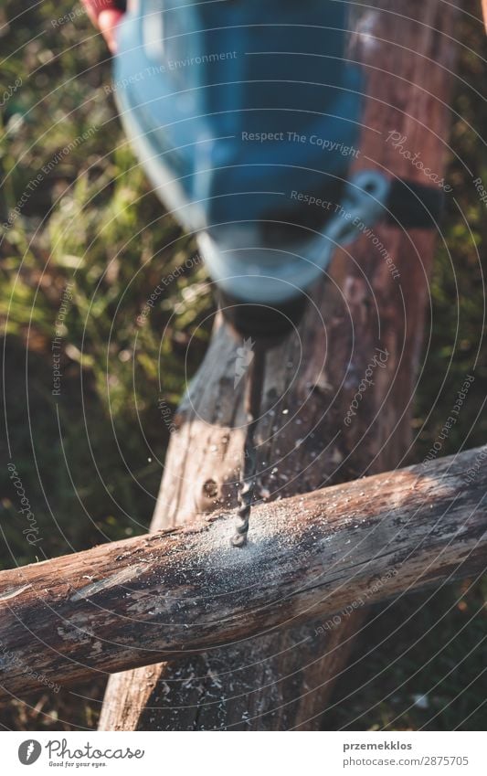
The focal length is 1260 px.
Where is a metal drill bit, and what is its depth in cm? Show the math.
Position in the image: (249, 444)
Opposite edges: (240, 547), (259, 344)
Size in the image = √((259 − 240)² + (547 − 344)²) = 204 px
True size ≈ 11.0 cm
Distance from the camera = focal length × true size / size in the image = 1260 × 11.0 / 204 = 67.9 cm
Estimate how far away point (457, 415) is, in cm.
82.7
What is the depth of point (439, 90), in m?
0.824
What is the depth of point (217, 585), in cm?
59.2
